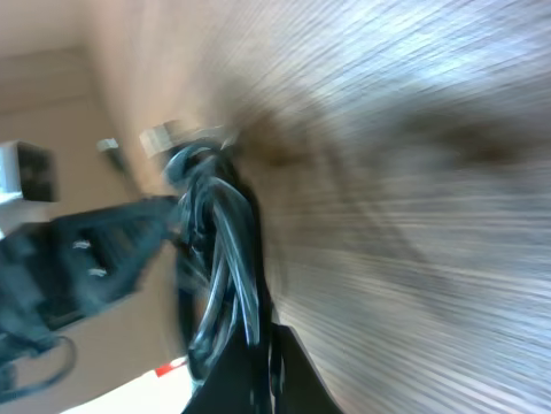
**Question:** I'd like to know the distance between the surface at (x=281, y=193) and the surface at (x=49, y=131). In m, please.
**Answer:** Approx. 0.803 m.

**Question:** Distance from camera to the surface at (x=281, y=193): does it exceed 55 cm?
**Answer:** No.

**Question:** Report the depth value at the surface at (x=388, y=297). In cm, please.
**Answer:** Approx. 17.0 cm.

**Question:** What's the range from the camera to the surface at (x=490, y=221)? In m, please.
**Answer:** Approx. 0.114 m.

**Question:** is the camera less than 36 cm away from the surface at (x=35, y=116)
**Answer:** No.

